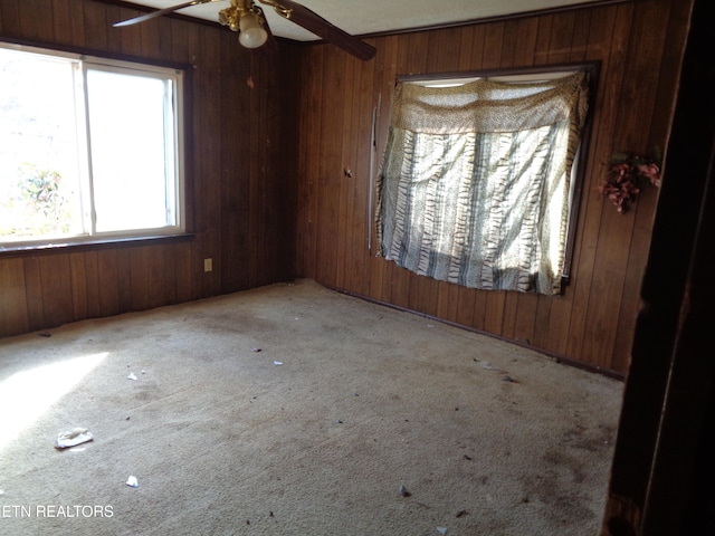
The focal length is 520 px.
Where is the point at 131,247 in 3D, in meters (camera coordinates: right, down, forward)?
(-1.81, -0.17, 4.13)

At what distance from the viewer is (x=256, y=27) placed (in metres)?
2.27

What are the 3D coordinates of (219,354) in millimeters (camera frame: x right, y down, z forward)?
(-929, 583, 3477)

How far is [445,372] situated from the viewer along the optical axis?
133 inches

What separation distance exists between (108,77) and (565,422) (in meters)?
3.90

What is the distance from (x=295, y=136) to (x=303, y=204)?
26.9 inches

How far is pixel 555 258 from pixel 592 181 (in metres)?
0.56

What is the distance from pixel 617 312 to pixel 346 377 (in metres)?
1.78

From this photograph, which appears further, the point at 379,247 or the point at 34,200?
the point at 379,247

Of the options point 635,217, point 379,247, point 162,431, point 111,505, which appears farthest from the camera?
point 379,247

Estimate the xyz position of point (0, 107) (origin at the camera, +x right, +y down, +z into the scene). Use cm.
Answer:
(-233, -105, 338)

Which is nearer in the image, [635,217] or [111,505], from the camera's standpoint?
[111,505]

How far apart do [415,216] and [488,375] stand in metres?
1.54

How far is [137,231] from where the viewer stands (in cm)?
418

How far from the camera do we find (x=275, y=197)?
5.14m

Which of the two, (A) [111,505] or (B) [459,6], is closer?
(A) [111,505]

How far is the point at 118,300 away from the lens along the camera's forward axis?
413cm

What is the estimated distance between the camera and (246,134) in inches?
187

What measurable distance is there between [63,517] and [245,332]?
2078 mm

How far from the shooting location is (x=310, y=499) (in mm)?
2070

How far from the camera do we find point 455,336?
4.03 m

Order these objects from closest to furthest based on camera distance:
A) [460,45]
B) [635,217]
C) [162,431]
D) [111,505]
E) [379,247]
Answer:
[111,505]
[162,431]
[635,217]
[460,45]
[379,247]

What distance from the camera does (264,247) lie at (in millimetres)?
5156
